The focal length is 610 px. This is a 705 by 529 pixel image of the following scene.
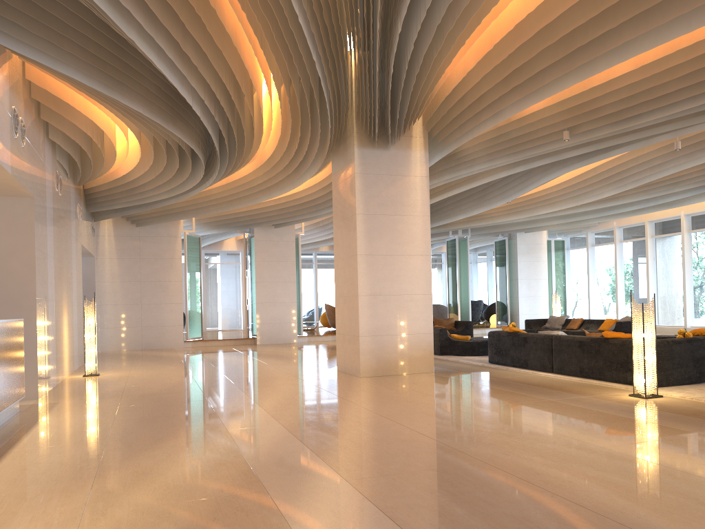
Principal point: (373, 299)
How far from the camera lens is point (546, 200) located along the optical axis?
1623 cm

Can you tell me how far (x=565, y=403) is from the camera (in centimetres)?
647

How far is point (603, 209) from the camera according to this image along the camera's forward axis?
688 inches

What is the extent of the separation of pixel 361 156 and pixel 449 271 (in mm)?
12736

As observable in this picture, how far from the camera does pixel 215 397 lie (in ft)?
25.1

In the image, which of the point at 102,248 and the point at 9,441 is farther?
the point at 102,248

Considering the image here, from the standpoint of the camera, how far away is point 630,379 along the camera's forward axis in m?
7.58

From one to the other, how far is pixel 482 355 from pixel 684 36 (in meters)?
6.98

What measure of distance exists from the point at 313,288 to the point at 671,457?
76.0 ft

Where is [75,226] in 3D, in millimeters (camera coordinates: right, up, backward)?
(-5981, 1459, -12242)

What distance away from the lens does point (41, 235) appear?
8345 millimetres

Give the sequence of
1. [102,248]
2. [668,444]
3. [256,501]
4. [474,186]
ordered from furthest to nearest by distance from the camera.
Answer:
[102,248] > [474,186] > [668,444] > [256,501]

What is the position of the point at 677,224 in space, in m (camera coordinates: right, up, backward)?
(9.09, 2.26, -18.25)

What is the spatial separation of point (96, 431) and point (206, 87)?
13.8 ft

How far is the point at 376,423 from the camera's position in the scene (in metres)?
5.65

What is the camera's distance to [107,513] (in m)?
3.33

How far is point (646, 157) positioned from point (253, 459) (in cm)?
1034

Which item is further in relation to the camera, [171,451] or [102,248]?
[102,248]

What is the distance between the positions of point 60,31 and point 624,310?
61.4 ft

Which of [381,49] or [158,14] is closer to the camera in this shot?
[158,14]

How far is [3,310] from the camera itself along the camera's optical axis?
772cm

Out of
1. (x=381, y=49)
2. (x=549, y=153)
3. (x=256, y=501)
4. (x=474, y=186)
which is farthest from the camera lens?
(x=474, y=186)

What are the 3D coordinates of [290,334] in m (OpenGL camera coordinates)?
(-2.55, -1.06, -18.67)
